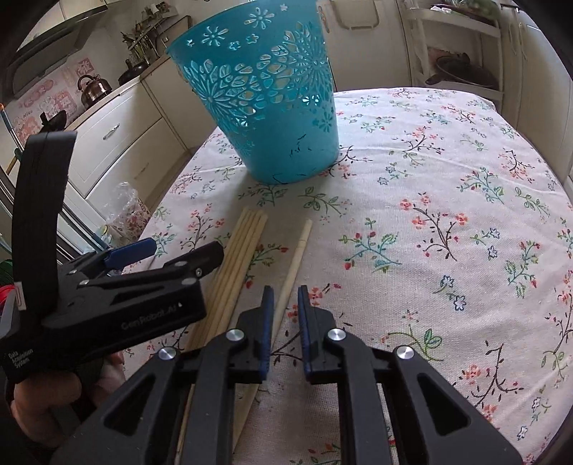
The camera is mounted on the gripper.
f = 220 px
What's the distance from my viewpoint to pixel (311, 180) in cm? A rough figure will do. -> Around 19 cm.
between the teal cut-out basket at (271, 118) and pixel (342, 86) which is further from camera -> Pixel (342, 86).
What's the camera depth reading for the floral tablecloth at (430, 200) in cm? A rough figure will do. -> Around 14 cm.
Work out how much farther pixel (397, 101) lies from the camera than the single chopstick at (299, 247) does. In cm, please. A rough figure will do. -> Around 9 cm.
